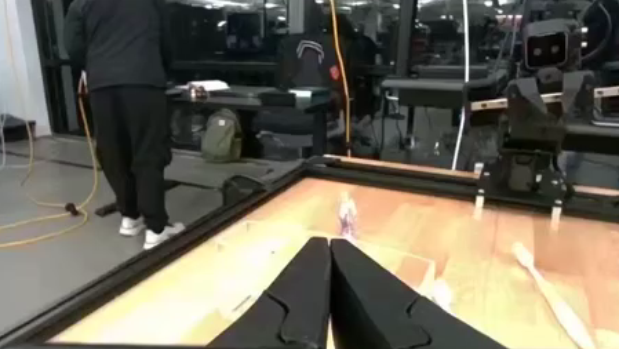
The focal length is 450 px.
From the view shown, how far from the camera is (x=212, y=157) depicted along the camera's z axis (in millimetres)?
4051

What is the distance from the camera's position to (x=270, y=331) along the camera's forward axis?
61 millimetres

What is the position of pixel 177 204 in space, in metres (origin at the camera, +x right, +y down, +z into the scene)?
(-0.933, 0.214, 3.084)

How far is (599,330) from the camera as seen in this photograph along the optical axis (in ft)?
1.387

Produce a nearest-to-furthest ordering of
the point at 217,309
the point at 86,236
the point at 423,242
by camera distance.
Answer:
the point at 217,309 → the point at 423,242 → the point at 86,236

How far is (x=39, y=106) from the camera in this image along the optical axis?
486.4cm

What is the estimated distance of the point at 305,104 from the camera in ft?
7.485

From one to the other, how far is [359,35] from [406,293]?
3.612 m

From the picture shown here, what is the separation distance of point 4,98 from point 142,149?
3.510m

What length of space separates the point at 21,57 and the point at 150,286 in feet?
17.418

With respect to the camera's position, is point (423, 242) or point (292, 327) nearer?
point (292, 327)

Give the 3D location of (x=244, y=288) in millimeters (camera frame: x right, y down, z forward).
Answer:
(-70, 122, 471)

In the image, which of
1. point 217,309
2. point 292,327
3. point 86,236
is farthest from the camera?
point 86,236

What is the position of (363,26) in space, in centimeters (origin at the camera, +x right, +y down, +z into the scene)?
(40.8, -113.6, 347.8)

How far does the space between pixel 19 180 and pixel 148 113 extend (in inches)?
82.83

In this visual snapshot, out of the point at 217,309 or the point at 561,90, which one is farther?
the point at 561,90

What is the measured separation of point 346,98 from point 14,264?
205.1 cm

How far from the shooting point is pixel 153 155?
223.8 cm

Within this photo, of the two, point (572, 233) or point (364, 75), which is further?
point (364, 75)

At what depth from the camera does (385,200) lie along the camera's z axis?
0.743 metres

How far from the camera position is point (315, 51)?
137.32 inches

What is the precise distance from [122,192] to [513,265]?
2.208 meters

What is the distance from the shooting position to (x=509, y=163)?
2.386 feet
